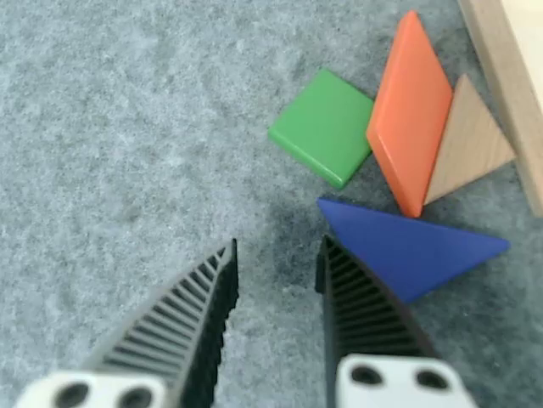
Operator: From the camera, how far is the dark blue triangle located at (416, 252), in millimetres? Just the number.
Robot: 121
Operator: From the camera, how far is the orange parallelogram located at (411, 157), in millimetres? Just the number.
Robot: 122
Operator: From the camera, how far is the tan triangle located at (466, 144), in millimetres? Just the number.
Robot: 125
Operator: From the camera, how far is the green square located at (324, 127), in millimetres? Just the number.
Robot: 132
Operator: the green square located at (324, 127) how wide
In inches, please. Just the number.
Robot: 1.3
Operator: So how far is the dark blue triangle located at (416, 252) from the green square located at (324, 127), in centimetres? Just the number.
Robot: 5.0
